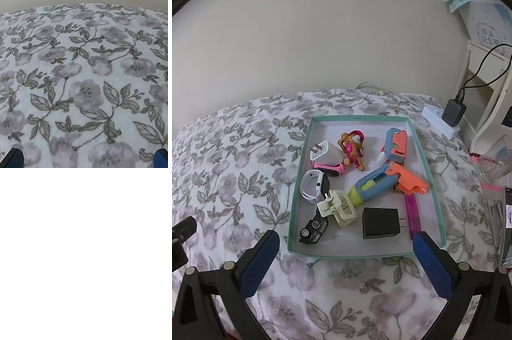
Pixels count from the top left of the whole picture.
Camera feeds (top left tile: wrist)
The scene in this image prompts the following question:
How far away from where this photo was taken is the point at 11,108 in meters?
0.303

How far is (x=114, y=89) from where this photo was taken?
0.296m

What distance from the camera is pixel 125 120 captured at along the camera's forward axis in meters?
0.255

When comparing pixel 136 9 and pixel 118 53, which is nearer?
pixel 118 53

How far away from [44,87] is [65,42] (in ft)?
0.480

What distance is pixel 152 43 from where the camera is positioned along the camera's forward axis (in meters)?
0.358

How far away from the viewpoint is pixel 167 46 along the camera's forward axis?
34.7 centimetres

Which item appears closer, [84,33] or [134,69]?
[134,69]

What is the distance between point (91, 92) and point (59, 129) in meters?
0.093

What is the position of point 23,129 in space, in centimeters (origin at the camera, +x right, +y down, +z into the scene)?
(-11.6, 8.3, 27.1)

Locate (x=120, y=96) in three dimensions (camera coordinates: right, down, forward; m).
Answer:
(0.067, 0.022, 0.285)

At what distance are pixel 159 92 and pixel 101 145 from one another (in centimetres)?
15.1

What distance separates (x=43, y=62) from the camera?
36.9 cm

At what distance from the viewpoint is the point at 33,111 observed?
292mm

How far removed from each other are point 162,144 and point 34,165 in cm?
22.0

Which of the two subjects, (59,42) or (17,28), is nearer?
(59,42)

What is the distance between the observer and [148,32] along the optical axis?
0.386 metres
